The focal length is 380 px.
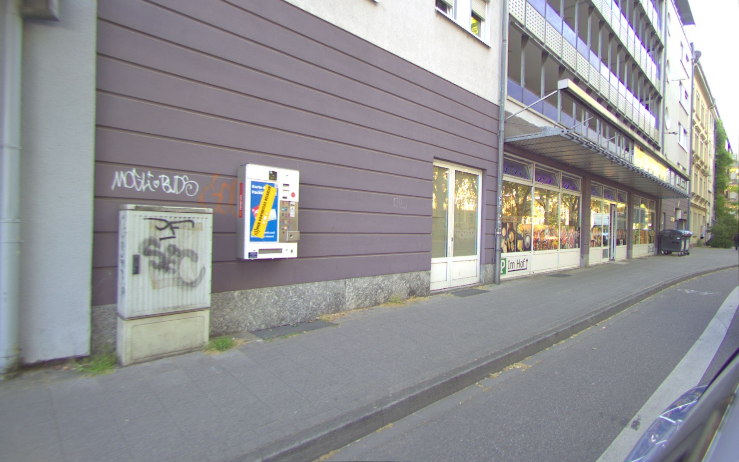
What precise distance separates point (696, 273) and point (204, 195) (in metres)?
15.6

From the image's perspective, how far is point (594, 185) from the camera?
14.1 meters

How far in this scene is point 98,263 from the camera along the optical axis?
3.48 m

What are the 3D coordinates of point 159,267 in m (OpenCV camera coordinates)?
(-1.89, 0.36, 3.53)

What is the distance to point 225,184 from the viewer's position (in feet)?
14.1

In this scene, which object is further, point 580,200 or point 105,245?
point 580,200

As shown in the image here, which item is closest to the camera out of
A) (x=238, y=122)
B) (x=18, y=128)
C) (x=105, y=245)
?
(x=18, y=128)

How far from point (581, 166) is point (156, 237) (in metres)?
12.7

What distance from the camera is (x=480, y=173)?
326 inches

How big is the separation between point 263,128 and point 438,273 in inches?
168

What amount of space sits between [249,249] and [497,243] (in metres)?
6.13

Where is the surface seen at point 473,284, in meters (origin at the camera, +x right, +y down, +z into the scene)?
(2.27, 1.17, 7.96)

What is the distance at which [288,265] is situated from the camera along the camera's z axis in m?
4.88

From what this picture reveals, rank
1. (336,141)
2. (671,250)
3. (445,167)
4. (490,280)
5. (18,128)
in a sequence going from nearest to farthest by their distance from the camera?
1. (18,128)
2. (336,141)
3. (445,167)
4. (490,280)
5. (671,250)

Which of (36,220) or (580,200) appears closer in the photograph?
(36,220)

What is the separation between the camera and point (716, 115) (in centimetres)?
4140

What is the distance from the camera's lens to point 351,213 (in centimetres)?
561

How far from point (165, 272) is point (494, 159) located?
23.2 ft

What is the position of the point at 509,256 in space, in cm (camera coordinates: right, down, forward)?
(355, 71, 934)

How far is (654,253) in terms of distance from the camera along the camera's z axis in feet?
66.6

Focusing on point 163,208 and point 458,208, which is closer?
point 163,208

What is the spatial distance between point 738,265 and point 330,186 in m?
20.2

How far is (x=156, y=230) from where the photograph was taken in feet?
11.5
